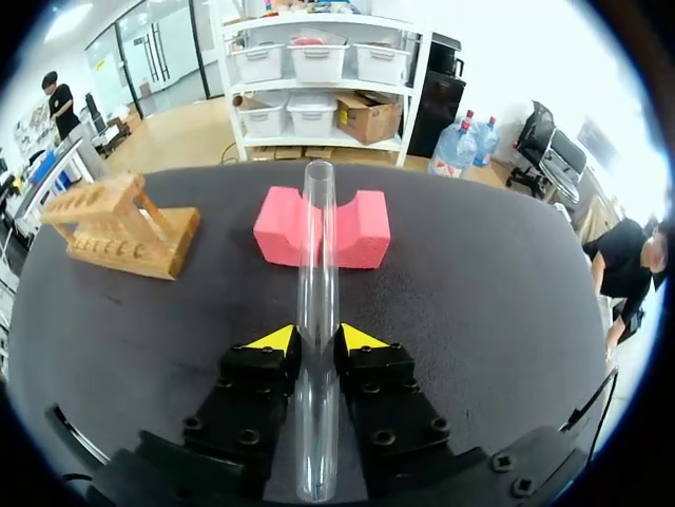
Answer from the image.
Prompt: What is the distance between the camera and the spot at pixel (371, 120) in meters? Reply in plain English.
Response: About 1.173 meters from the camera.

Prompt: How far from the camera would you say the spot at pixel (191, 337) is in meters? Reply in plain English.
Response: The depth is 0.131 meters.

Prompt: How far off is the spot at pixel (475, 147) from whoever took this picture in meters? Reply in plain English.
Response: It's about 1.095 meters away.

Prompt: How far is the spot at pixel (294, 281) from me, looking through this camera in meters? Reply in plain English.
Response: About 0.159 meters from the camera.

Prompt: What's the distance from my viewpoint to the spot at pixel (261, 154) in meters? Reply in plain English.
Response: Estimated at 1.478 meters.

Prompt: How do the spot at pixel (374, 251) and the spot at pixel (157, 139) compare, which is closer to the camera? Reply in plain English.
Response: Pretty sure it's the spot at pixel (374, 251).

Prompt: Measure how far the spot at pixel (261, 154) and the spot at pixel (371, 120) are from each other. In meters, please. Reply in plain English.
Response: That's roughly 0.809 meters.

